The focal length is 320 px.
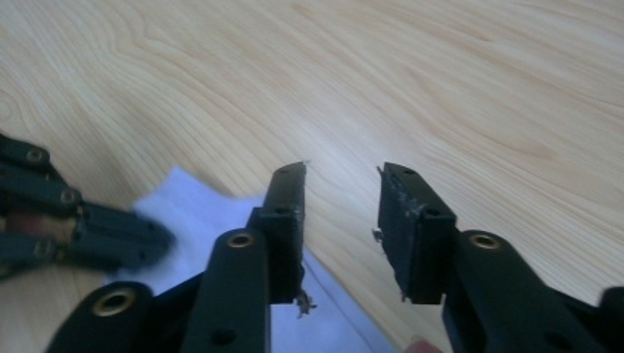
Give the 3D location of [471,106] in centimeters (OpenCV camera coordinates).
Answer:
(9.8, -4.3, 19.5)

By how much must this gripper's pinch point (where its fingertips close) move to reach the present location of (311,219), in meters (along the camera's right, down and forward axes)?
(-0.009, 0.017, 0.058)

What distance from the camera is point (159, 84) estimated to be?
0.770 feet

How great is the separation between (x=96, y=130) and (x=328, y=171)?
0.17m

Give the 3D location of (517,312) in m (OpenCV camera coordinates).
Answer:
(0.034, 0.022, 0.052)

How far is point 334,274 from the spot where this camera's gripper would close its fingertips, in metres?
0.06

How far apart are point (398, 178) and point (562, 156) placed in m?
0.14

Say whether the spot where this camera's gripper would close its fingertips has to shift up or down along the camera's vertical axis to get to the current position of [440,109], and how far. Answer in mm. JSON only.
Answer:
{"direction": "up", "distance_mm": 48}

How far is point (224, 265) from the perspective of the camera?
64 millimetres

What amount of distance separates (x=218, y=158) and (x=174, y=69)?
0.309 feet

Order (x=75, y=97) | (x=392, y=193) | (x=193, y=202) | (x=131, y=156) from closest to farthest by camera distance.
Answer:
1. (x=392, y=193)
2. (x=193, y=202)
3. (x=131, y=156)
4. (x=75, y=97)

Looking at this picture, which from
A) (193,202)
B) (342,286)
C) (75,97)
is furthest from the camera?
(75,97)

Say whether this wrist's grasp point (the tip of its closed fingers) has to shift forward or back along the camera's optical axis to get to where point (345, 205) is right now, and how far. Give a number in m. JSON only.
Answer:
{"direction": "forward", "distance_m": 0.061}

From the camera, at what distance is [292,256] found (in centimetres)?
7.9

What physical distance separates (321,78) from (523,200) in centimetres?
14.1

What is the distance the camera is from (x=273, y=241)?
0.255 ft

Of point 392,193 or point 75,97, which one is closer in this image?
point 392,193

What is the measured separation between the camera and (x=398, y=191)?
3.43 inches

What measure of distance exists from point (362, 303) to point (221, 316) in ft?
0.36

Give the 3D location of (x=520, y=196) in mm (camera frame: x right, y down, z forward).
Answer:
(108, 11, 165)

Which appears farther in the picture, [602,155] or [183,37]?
[183,37]

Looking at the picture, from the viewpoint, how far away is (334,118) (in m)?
0.20

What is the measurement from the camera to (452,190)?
17.1 centimetres

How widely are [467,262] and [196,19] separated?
0.28m

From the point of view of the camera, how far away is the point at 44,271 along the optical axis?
174mm

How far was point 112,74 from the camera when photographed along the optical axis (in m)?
0.25
